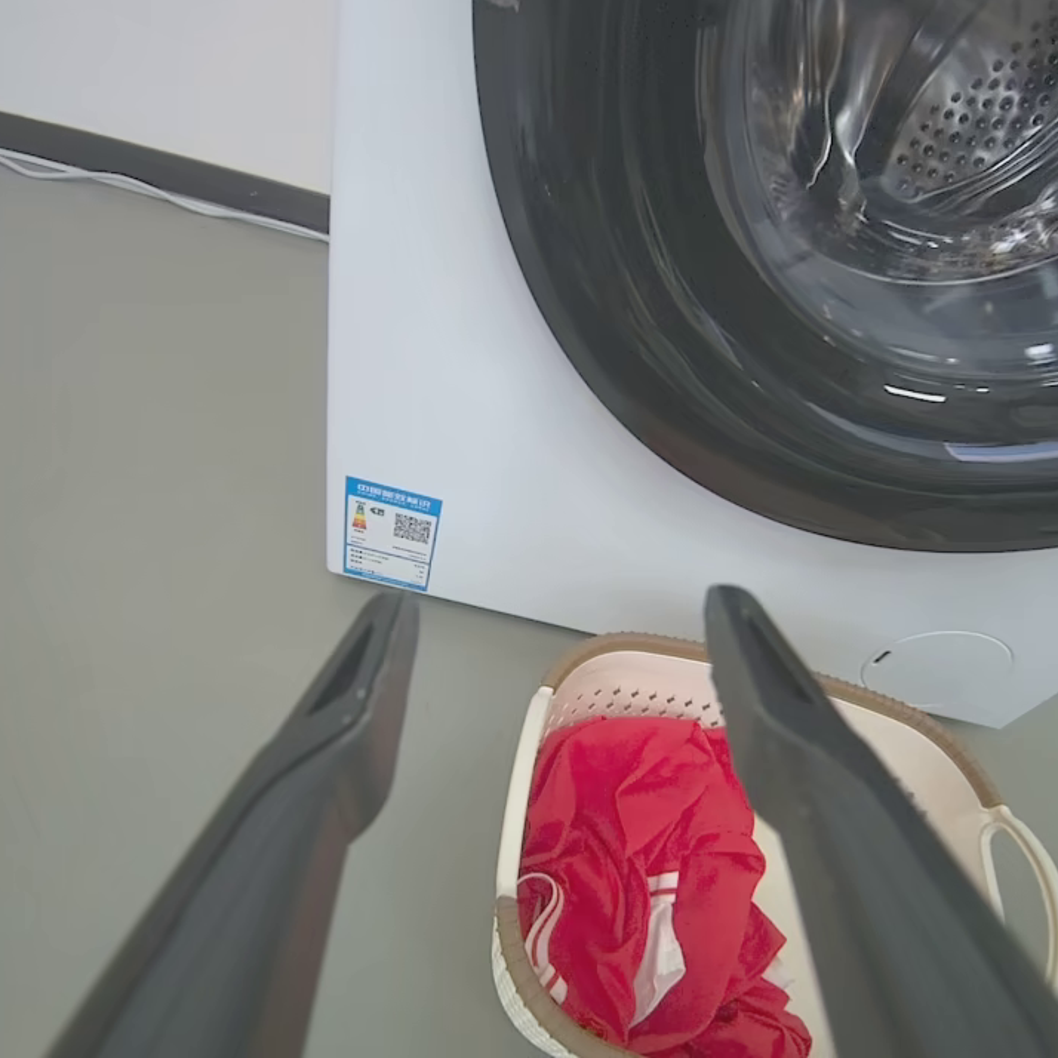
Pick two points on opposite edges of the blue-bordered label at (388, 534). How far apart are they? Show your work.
Actual size ≈ 7.5 cm
Opposite edges: (343, 526), (435, 543)
Size in pixels = √((435 - 343)² + (543 - 526)²) = 94 px
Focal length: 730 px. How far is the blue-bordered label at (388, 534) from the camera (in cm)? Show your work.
Distance = focal length · actual size / size in pixels = 730 · 7.5 / 94 = 58.2 cm
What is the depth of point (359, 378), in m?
0.475
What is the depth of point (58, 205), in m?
0.892
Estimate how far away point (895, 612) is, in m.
0.529
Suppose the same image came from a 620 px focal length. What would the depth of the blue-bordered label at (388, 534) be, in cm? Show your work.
Distance = focal length · actual size / size in pixels = 620 · 7.5 / 94 = 49.5 cm
